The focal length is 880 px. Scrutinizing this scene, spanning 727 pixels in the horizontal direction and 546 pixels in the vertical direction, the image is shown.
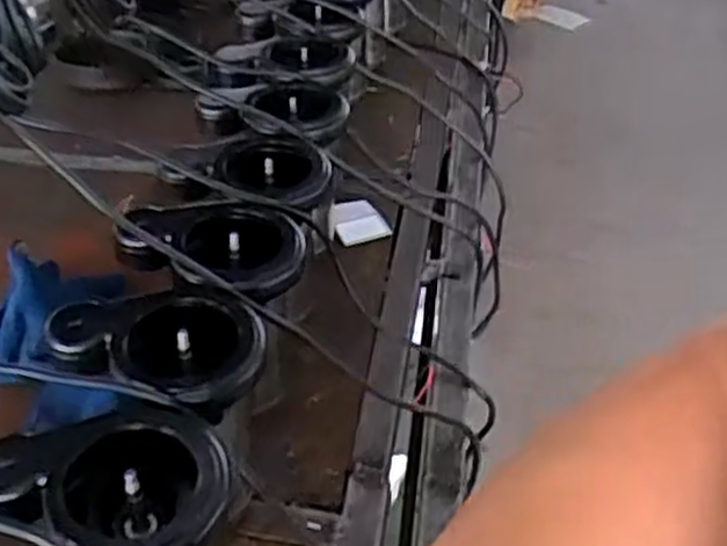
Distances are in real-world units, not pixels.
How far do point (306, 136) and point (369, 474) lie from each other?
340mm

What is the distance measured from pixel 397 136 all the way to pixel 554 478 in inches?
38.43

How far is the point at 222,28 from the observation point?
1.293 metres

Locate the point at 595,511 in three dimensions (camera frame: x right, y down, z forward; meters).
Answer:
(0.091, 0.095, 0.366)

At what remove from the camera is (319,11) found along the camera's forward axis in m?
1.100

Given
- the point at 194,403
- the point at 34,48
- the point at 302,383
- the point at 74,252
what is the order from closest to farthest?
the point at 194,403 < the point at 34,48 < the point at 302,383 < the point at 74,252

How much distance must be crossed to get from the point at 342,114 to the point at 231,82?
15.3 cm

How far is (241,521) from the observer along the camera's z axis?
74.3 centimetres

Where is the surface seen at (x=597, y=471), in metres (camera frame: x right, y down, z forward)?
(0.094, 0.080, 0.371)

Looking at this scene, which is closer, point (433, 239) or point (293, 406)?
point (293, 406)

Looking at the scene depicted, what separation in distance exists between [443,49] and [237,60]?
48.9 cm

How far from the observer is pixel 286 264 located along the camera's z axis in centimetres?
73.7

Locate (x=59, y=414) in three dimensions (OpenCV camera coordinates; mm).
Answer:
(-281, 131, 805)

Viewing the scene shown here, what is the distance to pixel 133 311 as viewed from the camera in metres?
0.674

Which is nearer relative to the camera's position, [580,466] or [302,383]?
[580,466]

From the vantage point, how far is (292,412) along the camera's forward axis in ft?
2.784

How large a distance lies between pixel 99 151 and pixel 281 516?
1.828ft

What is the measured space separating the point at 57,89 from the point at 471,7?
71.7 cm

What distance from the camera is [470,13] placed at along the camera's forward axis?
151.1 centimetres

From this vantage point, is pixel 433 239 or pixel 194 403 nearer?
pixel 194 403

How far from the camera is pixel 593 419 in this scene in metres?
0.392

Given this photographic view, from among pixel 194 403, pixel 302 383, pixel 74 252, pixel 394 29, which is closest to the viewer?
pixel 194 403

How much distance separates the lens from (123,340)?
65.1 centimetres
